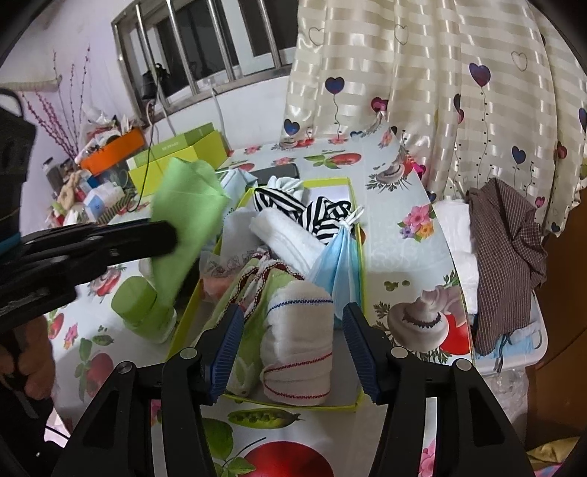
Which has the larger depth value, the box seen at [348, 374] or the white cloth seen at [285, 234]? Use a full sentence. When the box seen at [348, 374] and the white cloth seen at [285, 234] are compared by camera distance, the farther is the white cloth.
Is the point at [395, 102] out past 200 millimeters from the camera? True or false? True
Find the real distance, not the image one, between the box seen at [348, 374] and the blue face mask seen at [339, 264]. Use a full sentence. A straight line from the box seen at [348, 374] to the blue face mask seen at [339, 264] would be 88 millimeters long.
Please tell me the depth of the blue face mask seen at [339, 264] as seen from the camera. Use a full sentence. The blue face mask seen at [339, 264] appears at a camera distance of 180 millimeters.
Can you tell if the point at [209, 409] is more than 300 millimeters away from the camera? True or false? False
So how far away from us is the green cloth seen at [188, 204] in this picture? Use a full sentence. The camera is separated from the green cloth seen at [188, 204] by 126 millimeters.
